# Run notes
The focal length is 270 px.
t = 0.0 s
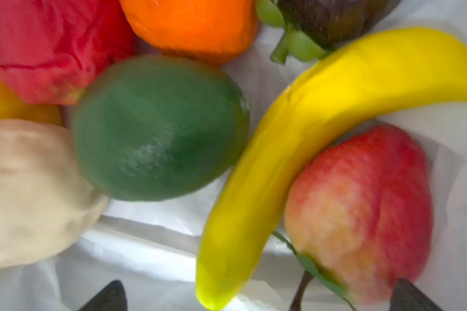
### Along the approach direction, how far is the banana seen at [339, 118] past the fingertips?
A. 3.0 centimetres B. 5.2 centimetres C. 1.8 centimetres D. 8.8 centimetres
B

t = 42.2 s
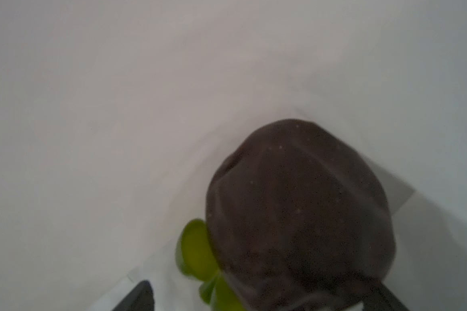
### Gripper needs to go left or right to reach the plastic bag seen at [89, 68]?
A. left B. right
A

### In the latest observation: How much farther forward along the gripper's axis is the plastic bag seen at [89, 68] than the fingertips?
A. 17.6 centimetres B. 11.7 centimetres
B

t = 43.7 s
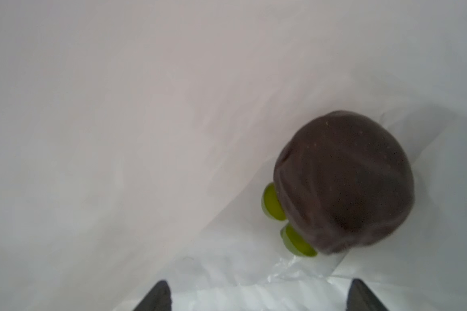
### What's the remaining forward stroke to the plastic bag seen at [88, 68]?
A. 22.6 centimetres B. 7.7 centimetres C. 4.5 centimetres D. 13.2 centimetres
A

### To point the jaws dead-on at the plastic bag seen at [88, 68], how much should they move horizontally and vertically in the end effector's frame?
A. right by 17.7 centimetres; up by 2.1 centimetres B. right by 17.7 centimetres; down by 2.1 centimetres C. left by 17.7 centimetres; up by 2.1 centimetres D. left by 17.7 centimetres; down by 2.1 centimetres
C

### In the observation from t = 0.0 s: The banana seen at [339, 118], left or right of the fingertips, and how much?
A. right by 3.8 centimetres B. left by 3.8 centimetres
A

